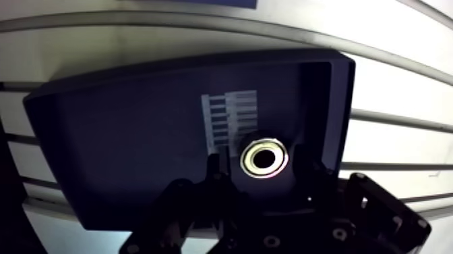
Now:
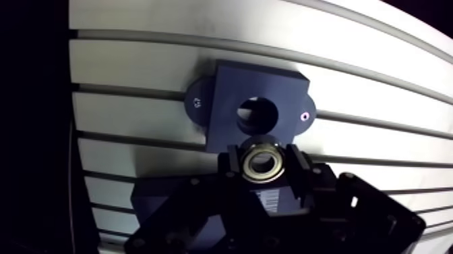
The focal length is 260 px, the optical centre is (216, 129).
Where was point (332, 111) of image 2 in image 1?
out of view
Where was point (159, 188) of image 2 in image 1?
[63, 85]
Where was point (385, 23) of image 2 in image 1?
out of view
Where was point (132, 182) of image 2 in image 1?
hidden
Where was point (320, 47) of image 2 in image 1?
out of view
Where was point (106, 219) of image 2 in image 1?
[25, 160]
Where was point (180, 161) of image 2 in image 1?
[98, 46]
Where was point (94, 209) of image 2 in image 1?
[10, 144]
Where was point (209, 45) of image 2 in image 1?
out of view
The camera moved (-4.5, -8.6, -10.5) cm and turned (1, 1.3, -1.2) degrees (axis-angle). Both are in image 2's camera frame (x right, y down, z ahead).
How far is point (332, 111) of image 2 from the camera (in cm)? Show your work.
Same point in image 1: out of view, so can't triangulate
Estimated depth ≈ 23.7 cm
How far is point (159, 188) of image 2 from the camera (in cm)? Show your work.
Same point in image 1: (63, 85)
Lens distortion: too large to triangulate
Estimated depth ≈ 24.8 cm
